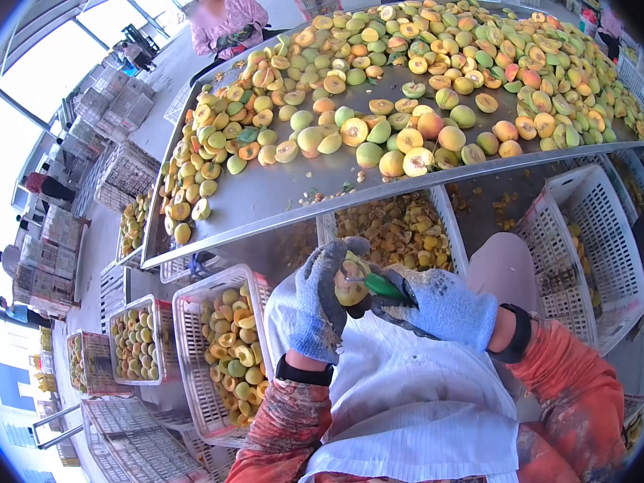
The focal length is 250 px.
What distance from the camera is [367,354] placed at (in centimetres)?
41.7

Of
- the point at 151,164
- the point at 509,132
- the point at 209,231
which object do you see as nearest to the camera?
the point at 509,132

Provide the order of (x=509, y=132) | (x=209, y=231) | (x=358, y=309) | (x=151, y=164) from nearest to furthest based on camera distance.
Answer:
(x=358, y=309), (x=509, y=132), (x=209, y=231), (x=151, y=164)

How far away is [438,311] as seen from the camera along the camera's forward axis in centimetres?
20.8

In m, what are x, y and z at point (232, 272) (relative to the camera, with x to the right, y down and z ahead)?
(-0.265, 0.091, 0.693)

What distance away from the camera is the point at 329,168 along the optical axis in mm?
570

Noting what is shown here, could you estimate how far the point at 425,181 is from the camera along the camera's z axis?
0.42m

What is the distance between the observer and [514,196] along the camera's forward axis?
30.84 inches

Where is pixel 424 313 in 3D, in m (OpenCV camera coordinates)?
(0.099, 0.069, 0.217)

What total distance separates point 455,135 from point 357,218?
1.400 feet

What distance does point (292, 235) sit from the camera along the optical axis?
1.01 metres

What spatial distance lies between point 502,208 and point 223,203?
0.98 meters

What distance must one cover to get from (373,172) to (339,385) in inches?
17.13

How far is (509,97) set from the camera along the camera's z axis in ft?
1.55

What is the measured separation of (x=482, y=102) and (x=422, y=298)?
55.7cm

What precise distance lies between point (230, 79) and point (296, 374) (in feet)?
4.39

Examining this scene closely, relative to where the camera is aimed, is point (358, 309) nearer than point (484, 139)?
Yes

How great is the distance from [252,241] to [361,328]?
65.5 cm

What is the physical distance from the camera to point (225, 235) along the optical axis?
0.53 meters

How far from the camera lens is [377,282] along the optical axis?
260mm

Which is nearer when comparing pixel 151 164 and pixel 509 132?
pixel 509 132

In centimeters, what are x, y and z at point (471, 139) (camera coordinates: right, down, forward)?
(34.7, -23.9, 46.4)
